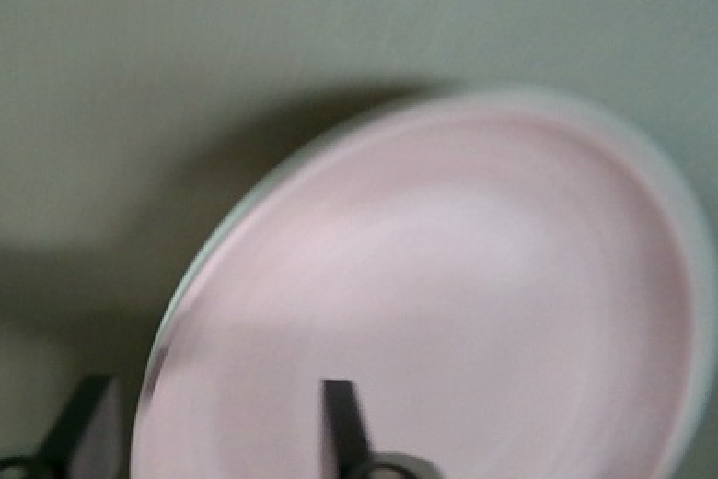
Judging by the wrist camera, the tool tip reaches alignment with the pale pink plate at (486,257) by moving up.
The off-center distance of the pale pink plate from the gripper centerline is 7.8 centimetres to the right.
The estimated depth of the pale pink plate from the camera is 21.3 centimetres.
